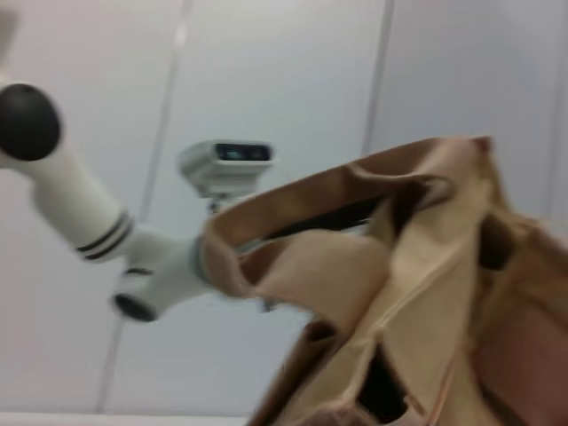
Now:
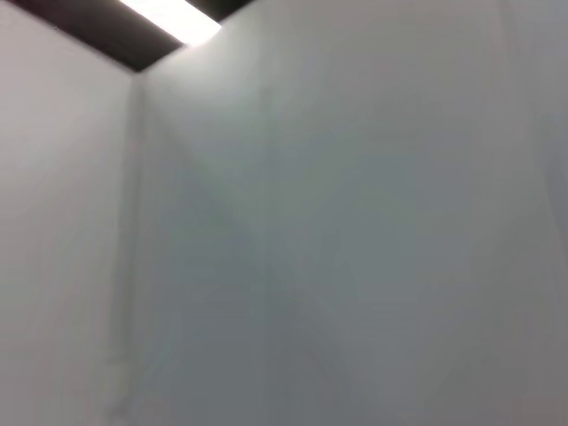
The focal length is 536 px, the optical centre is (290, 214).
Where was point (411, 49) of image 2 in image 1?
out of view
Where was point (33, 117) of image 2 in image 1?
out of view
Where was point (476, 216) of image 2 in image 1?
out of view
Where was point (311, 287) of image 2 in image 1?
out of view
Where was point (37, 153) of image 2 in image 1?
out of view
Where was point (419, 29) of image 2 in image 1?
out of view
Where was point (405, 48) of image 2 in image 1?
out of view
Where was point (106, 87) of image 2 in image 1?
out of view
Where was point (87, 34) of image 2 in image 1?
out of view
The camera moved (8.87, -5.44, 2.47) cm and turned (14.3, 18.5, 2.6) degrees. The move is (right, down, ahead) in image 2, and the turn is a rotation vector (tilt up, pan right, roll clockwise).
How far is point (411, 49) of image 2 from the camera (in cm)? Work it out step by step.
In image 1: out of view, so can't triangulate
Depth by eye ≈ 53.7 cm
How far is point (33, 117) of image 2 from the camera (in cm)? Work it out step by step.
In image 1: out of view, so can't triangulate
Depth by eye ≈ 75.2 cm
